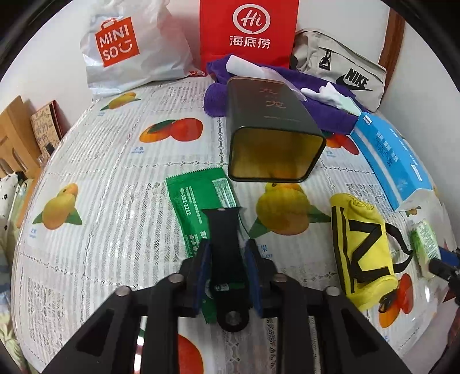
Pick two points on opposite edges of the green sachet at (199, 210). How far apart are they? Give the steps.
Actual size ≈ 5.0 cm
Edges: (177, 218), (235, 200)
Apparent size = sqrt((235 - 177)^2 + (218 - 200)^2) = 61 px
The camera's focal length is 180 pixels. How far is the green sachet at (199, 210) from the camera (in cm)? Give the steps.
Distance from the camera = focal length * actual size / apparent size = 180 * 5.0 / 61 = 14.8 cm
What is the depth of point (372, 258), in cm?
11.6
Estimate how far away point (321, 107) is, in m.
0.21
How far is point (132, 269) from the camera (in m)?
0.11
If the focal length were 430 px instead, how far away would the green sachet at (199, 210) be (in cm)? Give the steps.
Distance from the camera = focal length * actual size / apparent size = 430 * 5.0 / 61 = 35.2 cm
